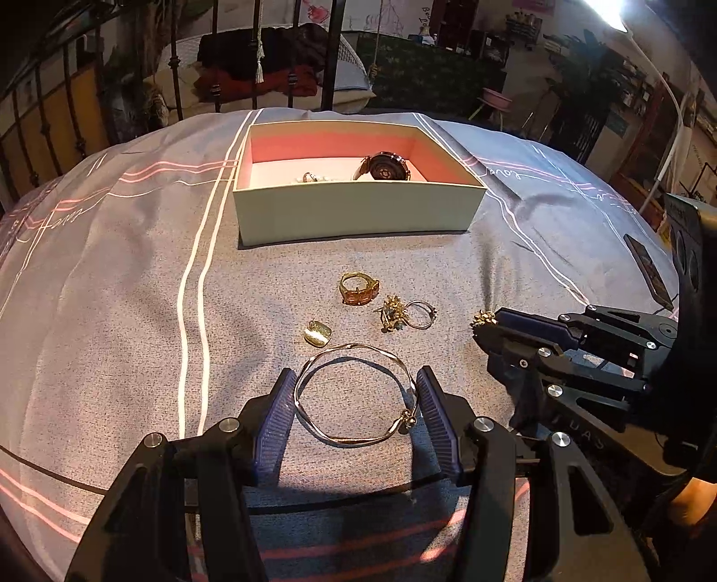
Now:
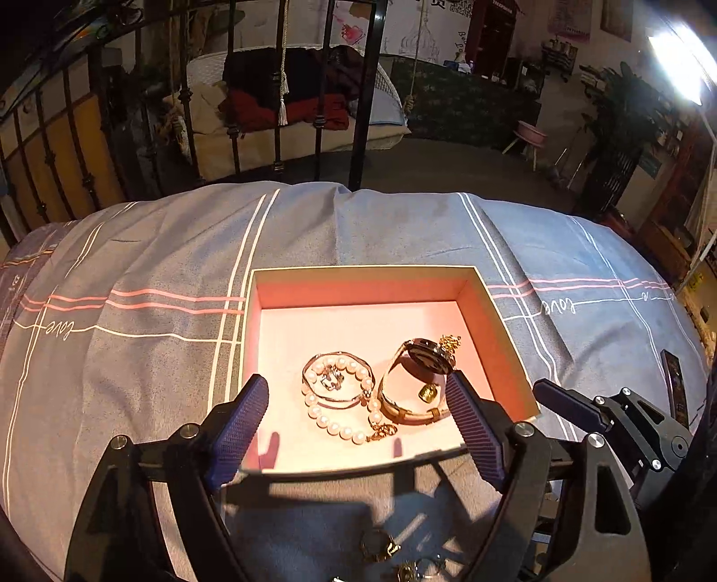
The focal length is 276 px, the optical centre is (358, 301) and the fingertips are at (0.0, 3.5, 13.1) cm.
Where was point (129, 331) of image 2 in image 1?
[138, 192]
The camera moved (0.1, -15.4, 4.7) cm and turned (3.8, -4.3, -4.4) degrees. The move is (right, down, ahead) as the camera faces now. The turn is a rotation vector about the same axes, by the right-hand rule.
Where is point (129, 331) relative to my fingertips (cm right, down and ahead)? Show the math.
Match in image 1: (138, 192)
Lens distortion: too large to triangulate
Depth ≈ 19.2 cm
Right of the camera ≈ -21.5 cm
Down from the camera ≈ 2.8 cm
Offset = (right, down, depth) - fingertips = (-21.5, 2.8, 19.2) - (0.0, 3.5, 13.1) = (-21.5, -0.7, 6.1) cm
Is that point where the fingertips would close? no
